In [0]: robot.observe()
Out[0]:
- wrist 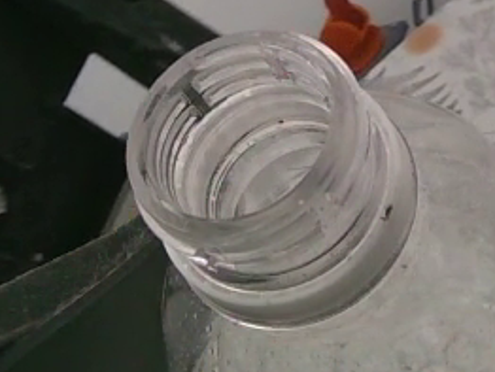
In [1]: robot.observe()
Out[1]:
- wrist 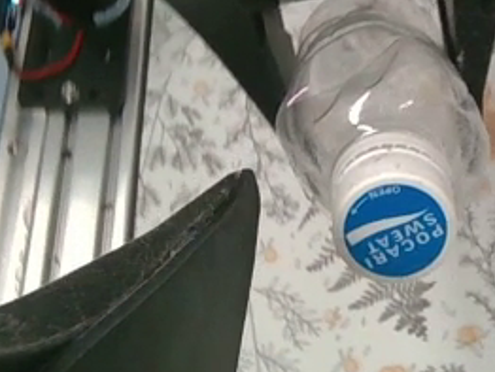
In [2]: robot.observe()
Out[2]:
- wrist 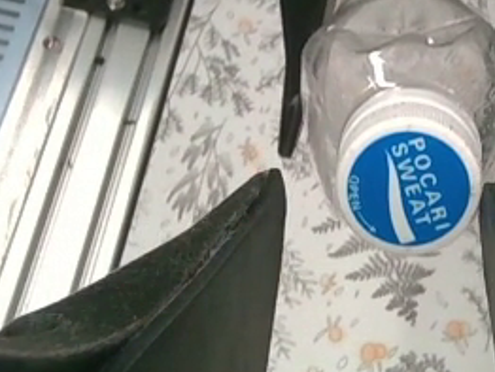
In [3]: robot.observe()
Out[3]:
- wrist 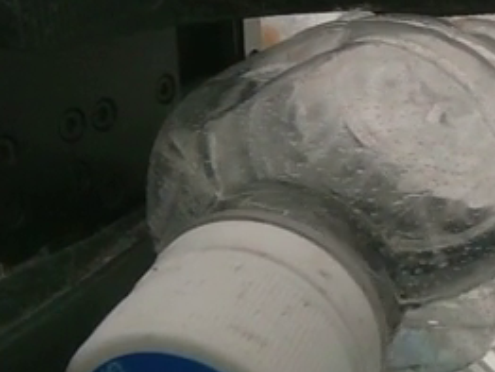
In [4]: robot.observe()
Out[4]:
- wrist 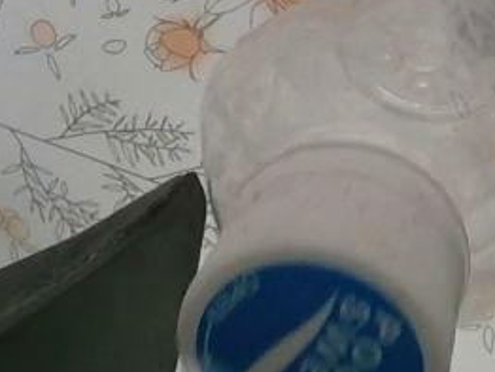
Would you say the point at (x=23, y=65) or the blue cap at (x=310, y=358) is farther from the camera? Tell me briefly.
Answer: the point at (x=23, y=65)
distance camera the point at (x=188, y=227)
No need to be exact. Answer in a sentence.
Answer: The camera is 14 centimeters from the point at (x=188, y=227).
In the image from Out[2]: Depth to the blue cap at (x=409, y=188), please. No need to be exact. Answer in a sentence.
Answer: The camera is 14 centimeters from the blue cap at (x=409, y=188).
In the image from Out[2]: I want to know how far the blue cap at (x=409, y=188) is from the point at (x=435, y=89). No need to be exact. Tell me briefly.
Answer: roughly 3 centimeters
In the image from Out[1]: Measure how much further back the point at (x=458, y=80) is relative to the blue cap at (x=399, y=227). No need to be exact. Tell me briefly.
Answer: Roughly 5 centimeters.
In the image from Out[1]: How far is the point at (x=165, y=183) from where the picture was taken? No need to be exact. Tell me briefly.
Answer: 53 centimeters, roughly.
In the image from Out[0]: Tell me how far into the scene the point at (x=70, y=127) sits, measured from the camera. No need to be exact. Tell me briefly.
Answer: Around 24 centimeters.
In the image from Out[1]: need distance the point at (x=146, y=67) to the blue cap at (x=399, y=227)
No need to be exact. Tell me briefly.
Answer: About 43 centimeters, straight-line.
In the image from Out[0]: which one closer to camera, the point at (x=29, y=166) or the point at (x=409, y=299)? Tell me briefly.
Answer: The point at (x=409, y=299), it seems.
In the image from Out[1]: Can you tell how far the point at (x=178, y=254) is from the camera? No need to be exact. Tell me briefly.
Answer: Roughly 11 centimeters from the viewpoint.
